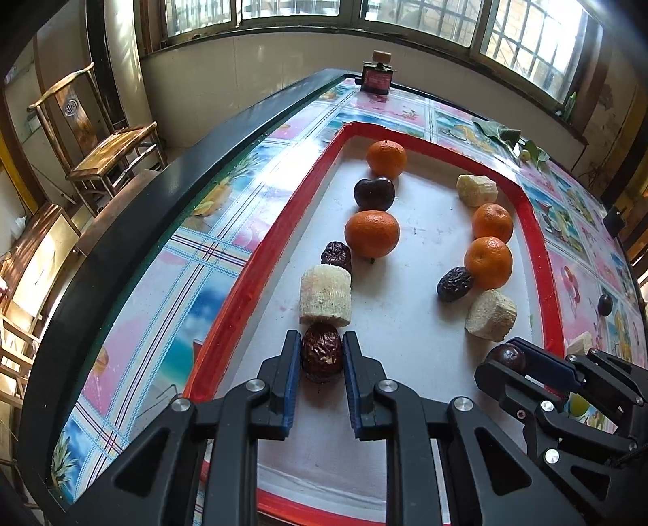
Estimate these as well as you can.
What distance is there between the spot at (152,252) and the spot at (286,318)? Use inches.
4.6 in
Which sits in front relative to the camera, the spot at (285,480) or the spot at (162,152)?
The spot at (285,480)
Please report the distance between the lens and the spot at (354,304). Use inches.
5.6 in
